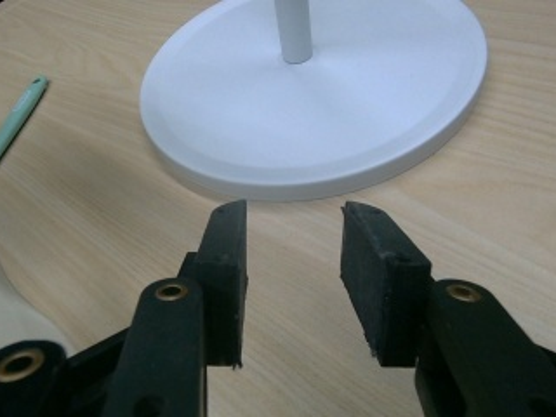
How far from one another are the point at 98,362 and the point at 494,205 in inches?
6.44

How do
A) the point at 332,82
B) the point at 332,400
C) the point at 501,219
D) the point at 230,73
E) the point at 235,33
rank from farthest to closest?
the point at 235,33, the point at 230,73, the point at 332,82, the point at 501,219, the point at 332,400

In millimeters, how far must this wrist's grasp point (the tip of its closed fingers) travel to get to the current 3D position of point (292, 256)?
58

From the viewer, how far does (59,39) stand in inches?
13.36

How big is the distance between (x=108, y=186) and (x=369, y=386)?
17.1 cm

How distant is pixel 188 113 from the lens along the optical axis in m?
0.223

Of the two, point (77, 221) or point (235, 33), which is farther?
point (235, 33)

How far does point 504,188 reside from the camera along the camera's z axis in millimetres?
170

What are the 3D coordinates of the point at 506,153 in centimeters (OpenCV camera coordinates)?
(10.7, -2.6, 18.0)

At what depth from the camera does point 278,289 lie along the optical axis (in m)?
0.161

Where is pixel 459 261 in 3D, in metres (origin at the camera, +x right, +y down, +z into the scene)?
(0.073, 0.021, 0.155)

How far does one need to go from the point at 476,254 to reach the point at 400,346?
97 millimetres

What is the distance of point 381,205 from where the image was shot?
0.575 ft

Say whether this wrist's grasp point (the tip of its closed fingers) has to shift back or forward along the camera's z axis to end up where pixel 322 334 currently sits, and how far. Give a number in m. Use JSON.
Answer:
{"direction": "forward", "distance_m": 0.035}

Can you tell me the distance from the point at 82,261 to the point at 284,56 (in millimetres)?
165

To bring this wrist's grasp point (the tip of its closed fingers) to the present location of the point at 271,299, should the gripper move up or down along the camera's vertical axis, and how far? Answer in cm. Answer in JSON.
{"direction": "down", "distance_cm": 3.0}

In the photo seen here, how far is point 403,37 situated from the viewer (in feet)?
0.742

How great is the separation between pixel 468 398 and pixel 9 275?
216 mm

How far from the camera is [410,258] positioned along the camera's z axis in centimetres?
7.3

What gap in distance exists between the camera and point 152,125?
22.1 centimetres

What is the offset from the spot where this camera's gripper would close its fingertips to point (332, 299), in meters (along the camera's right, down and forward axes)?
(0.018, 0.029, 0.042)

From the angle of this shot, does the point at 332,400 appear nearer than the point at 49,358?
No

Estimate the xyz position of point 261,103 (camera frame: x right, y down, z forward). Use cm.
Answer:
(-1.0, -6.0, 21.6)

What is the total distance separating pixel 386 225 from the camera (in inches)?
3.32

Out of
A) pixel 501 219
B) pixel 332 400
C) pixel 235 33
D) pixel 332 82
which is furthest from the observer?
pixel 235 33

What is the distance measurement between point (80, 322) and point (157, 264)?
4.2 centimetres
